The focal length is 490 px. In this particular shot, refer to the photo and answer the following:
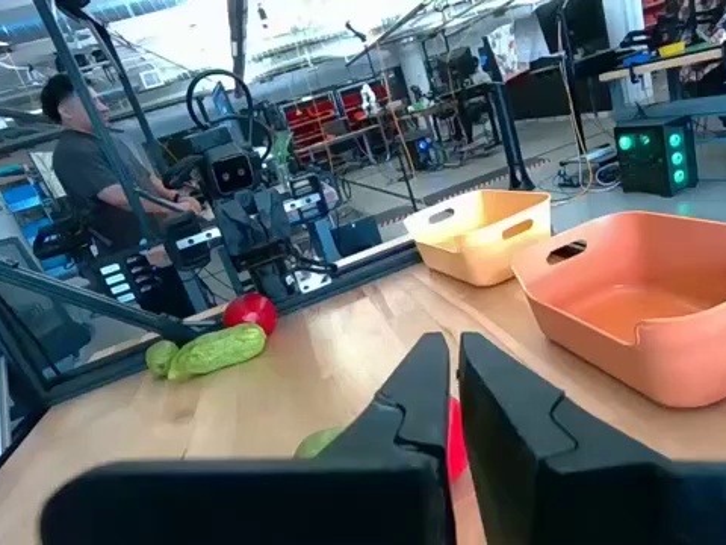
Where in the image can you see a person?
[88, 144]

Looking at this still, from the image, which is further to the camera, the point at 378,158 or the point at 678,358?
the point at 378,158

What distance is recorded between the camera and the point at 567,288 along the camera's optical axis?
0.46 meters

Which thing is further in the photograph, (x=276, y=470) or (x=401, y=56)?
(x=401, y=56)

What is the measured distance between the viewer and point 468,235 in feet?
1.89

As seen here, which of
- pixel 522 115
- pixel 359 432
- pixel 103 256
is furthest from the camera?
pixel 522 115

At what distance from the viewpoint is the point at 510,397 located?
72mm

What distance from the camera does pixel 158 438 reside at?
518 mm

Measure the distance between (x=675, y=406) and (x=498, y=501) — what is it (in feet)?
0.99

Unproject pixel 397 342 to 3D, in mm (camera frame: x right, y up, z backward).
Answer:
(39, -77, -541)

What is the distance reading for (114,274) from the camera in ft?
7.17

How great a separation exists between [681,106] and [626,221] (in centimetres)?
334.9

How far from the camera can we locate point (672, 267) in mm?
407

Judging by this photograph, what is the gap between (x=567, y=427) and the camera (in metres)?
0.06

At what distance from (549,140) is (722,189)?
90.02 inches

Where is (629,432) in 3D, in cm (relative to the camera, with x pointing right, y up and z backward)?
(17.4, -10.4, -30.6)

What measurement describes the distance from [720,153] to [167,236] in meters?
4.24

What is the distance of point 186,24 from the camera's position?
4279mm
